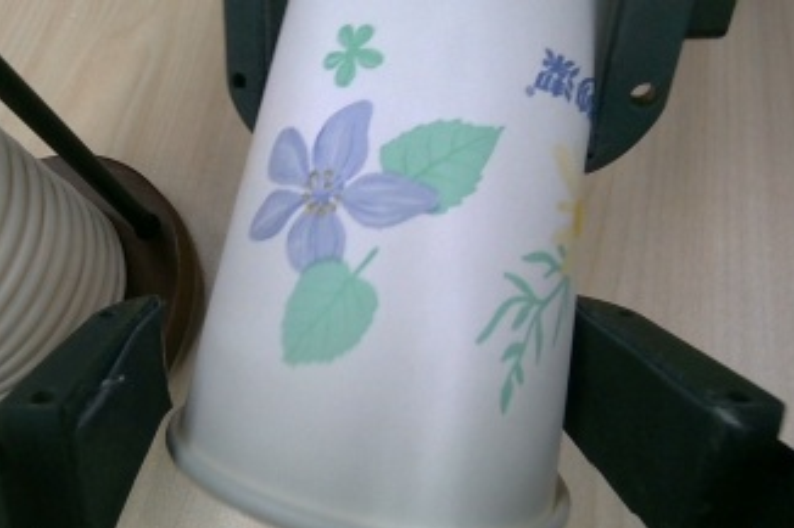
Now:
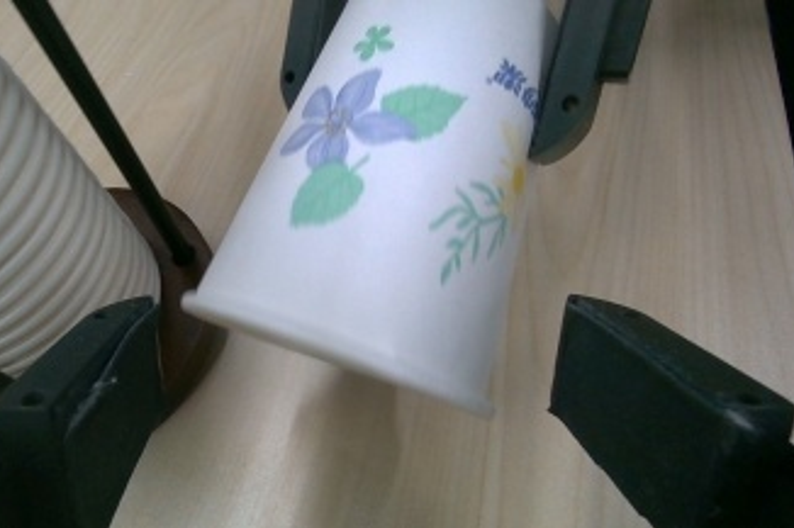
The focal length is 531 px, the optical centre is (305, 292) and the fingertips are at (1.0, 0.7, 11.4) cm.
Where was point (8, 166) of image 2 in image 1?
out of view
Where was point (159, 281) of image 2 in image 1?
[123, 260]
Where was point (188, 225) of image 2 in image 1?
[148, 190]
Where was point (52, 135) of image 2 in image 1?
out of view
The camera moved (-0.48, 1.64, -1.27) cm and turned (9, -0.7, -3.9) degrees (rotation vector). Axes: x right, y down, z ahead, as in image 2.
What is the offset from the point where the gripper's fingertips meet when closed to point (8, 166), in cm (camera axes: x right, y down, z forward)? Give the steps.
Match in image 1: out of view, so can't triangulate
Estimated depth ≈ 11.2 cm
Right of the camera = (x - centre x) · depth / focal length = (8 - 305) · 11.2 / 531 = -6.3 cm
Down from the camera = (y - centre y) · depth / focal length = (166 - 292) · 11.2 / 531 = -2.7 cm
From the fingertips = (right, down, depth) - fingertips = (-6.3, -2.7, 11.2) - (1.0, 0.7, 11.4) = (-7.3, -3.4, -0.2) cm
Would closing now pinch that exact spot? no
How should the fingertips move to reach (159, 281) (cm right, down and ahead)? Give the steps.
Match in image 1: (123, 260)
Lens distortion: small
With the camera's turn undone = (123, 260) rotated by (-9, 0.7, 3.9) degrees = (130, 331)
Disparity in y = 331 - 281 = 50 px
Pixels from centre = 331 - 292 = 39 px
Depth = (focal length · move down - pixels from centre · move ahead) / disparity = (531 · 1.64 - 39 · (-1.27)) / 50 = (870.84 - (-49.53)) / 50 = 920.37 / 50 = 18.4 cm
Right of the camera = (x - centre x) · depth / focal length = (159 - 305) · 18.4 / 531 = -5.1 cm
Down from the camera = (y - centre y) · depth / focal length = (281 - 292) · 18.4 / 531 = -0.4 cm
From the fingertips = (right, down, depth) - fingertips = (-5.1, -0.4, 18.4) - (1.0, 0.7, 11.4) = (-6.1, -1.1, 7.0) cm
Would closing now pinch that exact spot? no
